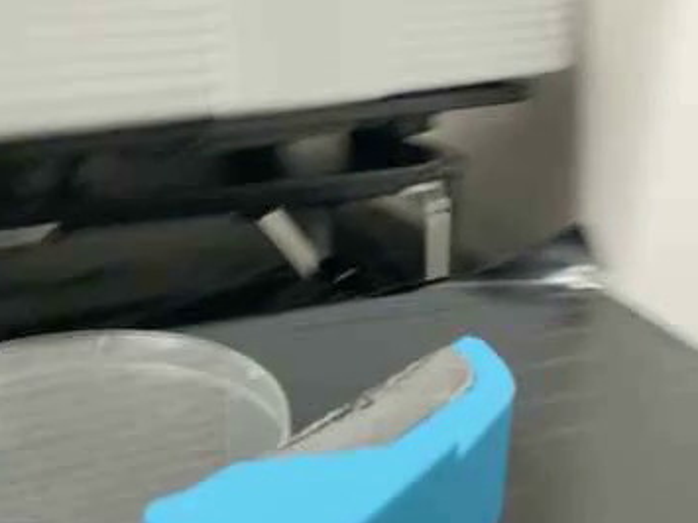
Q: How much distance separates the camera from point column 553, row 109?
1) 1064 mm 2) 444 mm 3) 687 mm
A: 2
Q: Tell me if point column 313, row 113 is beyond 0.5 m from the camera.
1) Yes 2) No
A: 2
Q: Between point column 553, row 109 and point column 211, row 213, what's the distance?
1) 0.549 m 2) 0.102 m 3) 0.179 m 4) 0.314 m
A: 3
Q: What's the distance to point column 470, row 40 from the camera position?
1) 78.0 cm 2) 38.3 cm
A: 2
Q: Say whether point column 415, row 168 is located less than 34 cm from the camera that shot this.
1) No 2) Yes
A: 1
